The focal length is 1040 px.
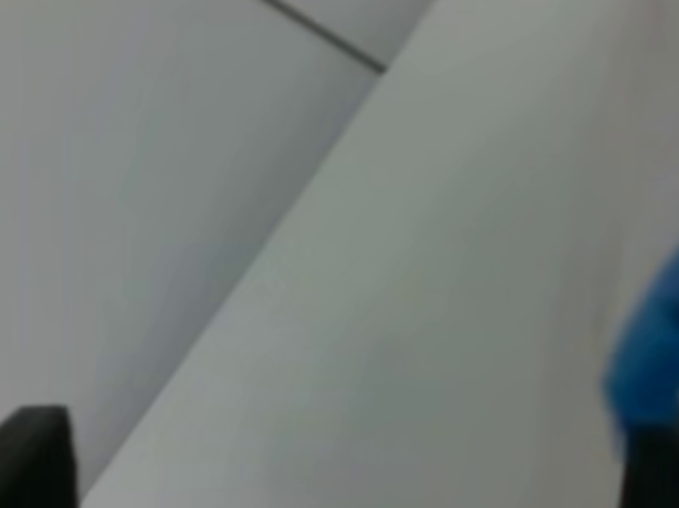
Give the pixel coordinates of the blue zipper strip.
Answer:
(660, 360)

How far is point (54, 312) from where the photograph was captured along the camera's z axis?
553 mm

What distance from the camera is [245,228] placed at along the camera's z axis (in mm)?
567

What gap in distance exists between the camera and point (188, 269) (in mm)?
567

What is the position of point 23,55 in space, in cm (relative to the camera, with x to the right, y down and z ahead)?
(-15.1, -9.5, 49.8)

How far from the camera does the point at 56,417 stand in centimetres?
11.7

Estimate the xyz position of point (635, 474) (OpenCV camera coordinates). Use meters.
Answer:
(0.034, 0.025, 0.121)

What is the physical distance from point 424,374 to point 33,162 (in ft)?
0.856

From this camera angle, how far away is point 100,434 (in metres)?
0.587

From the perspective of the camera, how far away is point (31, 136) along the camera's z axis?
20.24 inches

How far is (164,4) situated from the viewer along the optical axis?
510mm

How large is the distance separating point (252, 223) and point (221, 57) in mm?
92

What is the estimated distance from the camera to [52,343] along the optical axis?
1.835 ft

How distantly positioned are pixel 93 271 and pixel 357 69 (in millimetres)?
176
